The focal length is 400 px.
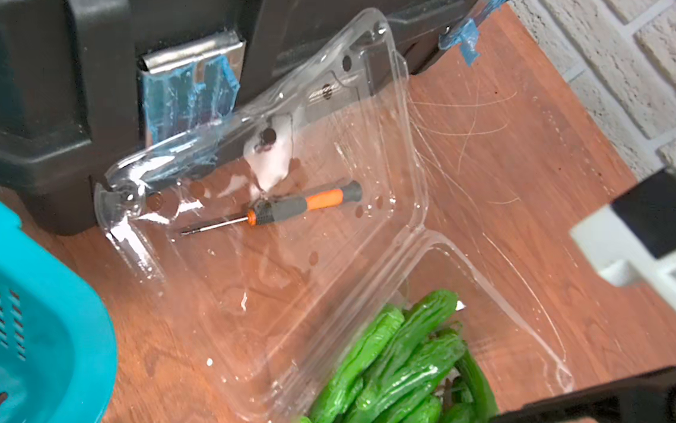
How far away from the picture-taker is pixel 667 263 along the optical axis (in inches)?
7.06

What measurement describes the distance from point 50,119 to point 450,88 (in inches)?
15.11

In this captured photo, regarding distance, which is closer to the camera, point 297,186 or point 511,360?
point 297,186

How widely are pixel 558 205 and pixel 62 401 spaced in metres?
0.445

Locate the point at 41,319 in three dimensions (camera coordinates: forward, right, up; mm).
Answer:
(127, -108, -37)

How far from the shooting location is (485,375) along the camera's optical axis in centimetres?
32.0

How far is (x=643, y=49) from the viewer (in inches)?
20.31

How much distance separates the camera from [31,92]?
109mm

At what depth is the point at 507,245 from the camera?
384 mm

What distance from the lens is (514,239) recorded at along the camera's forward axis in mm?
391

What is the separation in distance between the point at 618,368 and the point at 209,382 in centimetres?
35.0

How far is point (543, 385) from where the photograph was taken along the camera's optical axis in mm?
343

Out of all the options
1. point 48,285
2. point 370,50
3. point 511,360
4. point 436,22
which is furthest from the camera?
point 511,360

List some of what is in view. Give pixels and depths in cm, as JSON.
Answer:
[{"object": "teal basket", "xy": [44, 291], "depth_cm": 11.8}, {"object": "screwdriver", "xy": [290, 208], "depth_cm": 29.3}, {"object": "lid", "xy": [345, 255], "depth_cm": 30.1}]

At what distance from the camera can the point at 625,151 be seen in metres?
0.565

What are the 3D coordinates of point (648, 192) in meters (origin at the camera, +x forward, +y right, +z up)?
(0.190, 0.123, 0.007)

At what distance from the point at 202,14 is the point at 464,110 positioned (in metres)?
0.340

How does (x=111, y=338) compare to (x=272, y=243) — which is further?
(x=272, y=243)
